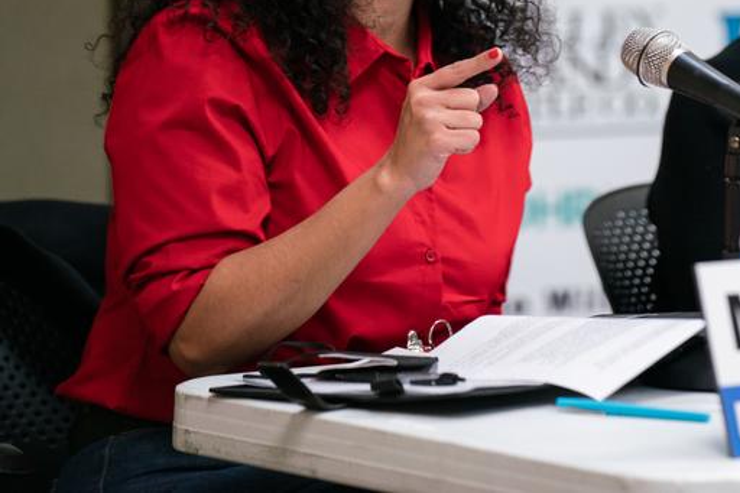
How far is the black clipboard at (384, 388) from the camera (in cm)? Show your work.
Opposite edges: (211, 388), (558, 392)
Physical span across the line of sight ≈ 26.2 cm
Apparent span = √((558 − 211)² + (392 − 388)²) = 347 px
Focal length ≈ 6130 px
Depth = focal length × physical span ÷ apparent span = 6130 × 26.2 ÷ 347 = 462.8 cm
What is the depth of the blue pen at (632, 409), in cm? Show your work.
Opposite edges: (555, 403), (709, 419)
Physical span across the line of sight ≈ 11.6 cm
Apparent span = √((709 − 555)² + (419 − 403)²) = 155 px
Depth = focal length × physical span ÷ apparent span = 6130 × 11.6 ÷ 155 = 458.8 cm
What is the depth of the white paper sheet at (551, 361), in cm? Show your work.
Opposite edges: (429, 353), (665, 357)
Physical span across the line of sight ≈ 18.1 cm
Apparent span = √((665 − 429)² + (357 − 353)²) = 236 px
Depth = focal length × physical span ÷ apparent span = 6130 × 18.1 ÷ 236 = 470.1 cm
